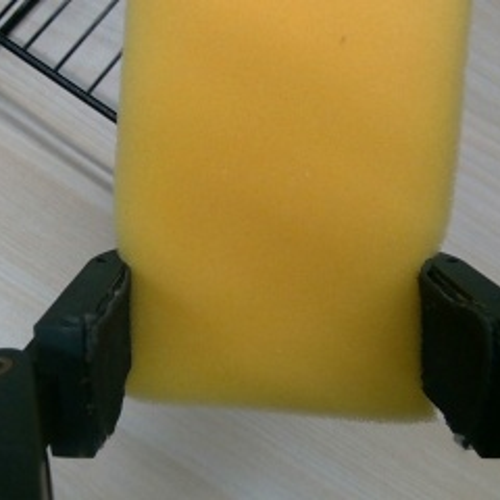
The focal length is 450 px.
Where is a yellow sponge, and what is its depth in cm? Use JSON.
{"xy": [290, 111], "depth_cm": 8.8}
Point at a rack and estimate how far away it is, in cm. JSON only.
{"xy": [63, 34], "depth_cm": 23.6}
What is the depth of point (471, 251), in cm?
23.6
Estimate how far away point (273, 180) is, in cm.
9.0
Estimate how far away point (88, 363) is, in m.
0.069
